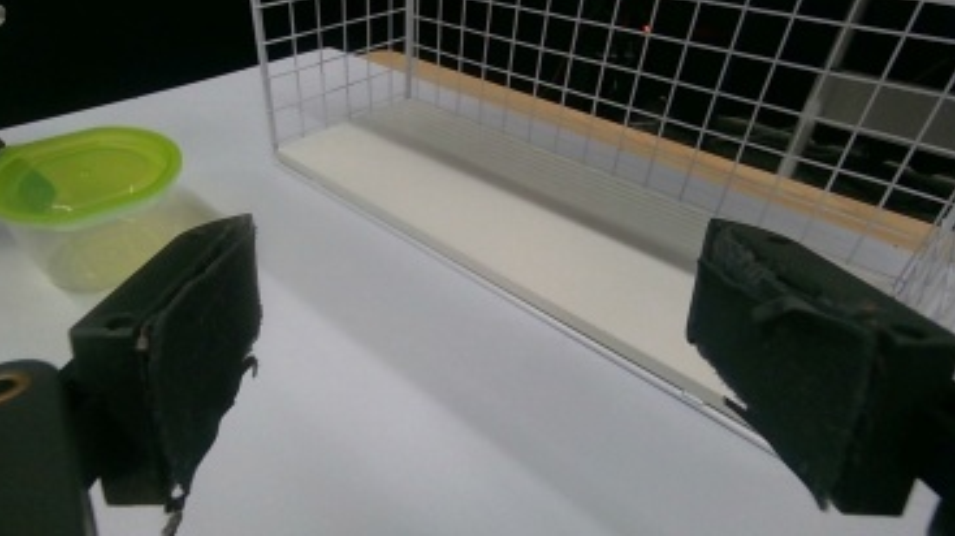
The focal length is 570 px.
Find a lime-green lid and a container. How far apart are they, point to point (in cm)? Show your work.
Lime-green lid: pixel (63, 180), depth ≈ 32.9 cm
Container: pixel (118, 219), depth ≈ 30.5 cm
Offset in the image plane ≈ 5.1 cm
Depth offset = 32.9 − 30.5 = 2.4 cm
Distance = √(offset in the image plane² + depth offset²) = √(5.1² + 2.4²) = 5.6 cm
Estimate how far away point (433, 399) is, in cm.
26.8
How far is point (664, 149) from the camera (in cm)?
50.2
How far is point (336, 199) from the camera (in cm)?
41.3
